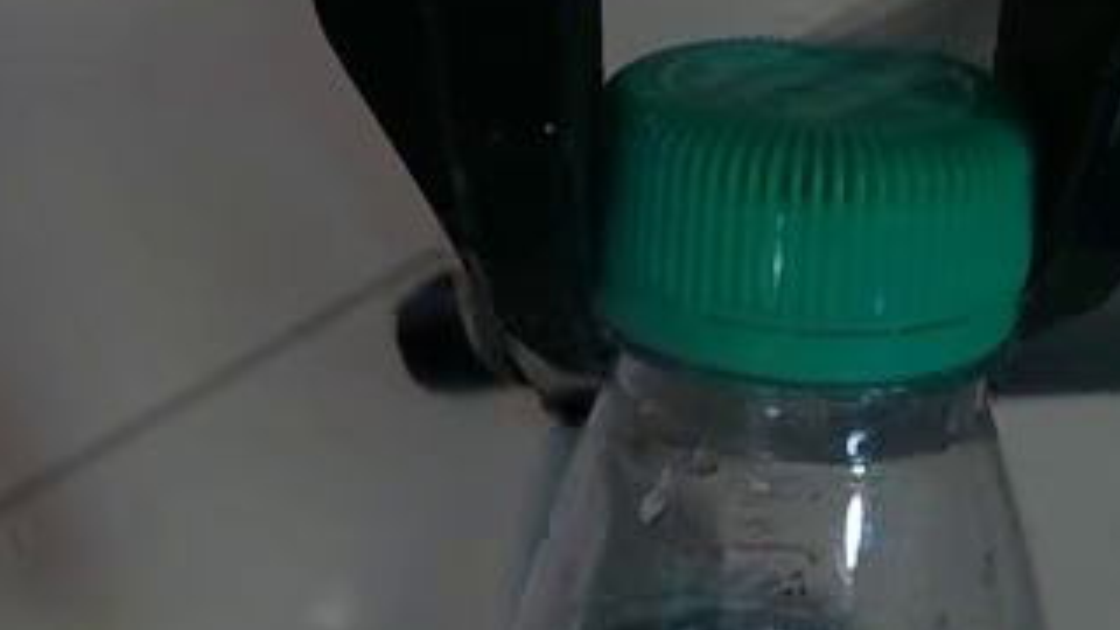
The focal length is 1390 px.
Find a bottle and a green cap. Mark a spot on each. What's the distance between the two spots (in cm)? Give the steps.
Bottle: pixel (806, 362), depth ≈ 8.4 cm
Green cap: pixel (820, 204), depth ≈ 8.1 cm
Offset across the image ≈ 0.9 cm
Depth offset = 8.4 − 8.1 = 0.3 cm
Straight-line distance = √(offset across the image² + depth offset²) = √(0.9² + 0.3²) = 0.9 cm
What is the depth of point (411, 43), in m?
0.075
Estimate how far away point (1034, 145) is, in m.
0.088
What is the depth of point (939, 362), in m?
0.085
